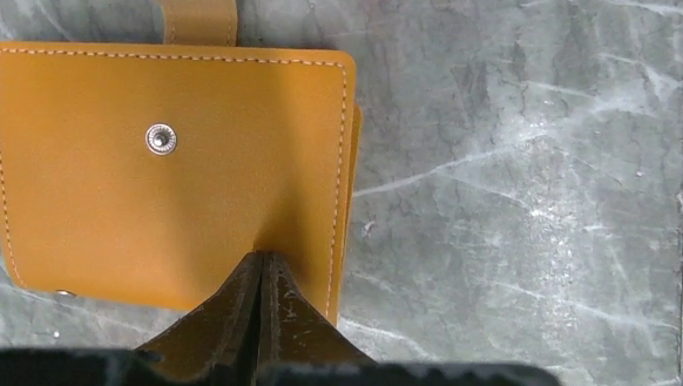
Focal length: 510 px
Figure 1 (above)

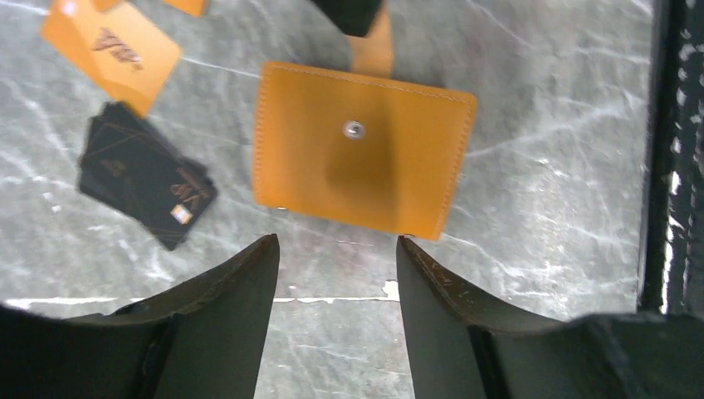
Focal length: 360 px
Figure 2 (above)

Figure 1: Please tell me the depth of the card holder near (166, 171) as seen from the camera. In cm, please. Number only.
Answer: 13.9
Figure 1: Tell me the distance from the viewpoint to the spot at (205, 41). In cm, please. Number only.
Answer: 14.5
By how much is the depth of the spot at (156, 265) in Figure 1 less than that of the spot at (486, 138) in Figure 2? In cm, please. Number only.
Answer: 3.9
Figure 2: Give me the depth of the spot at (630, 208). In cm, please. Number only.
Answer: 18.1
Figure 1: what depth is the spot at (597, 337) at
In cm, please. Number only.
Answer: 16.4
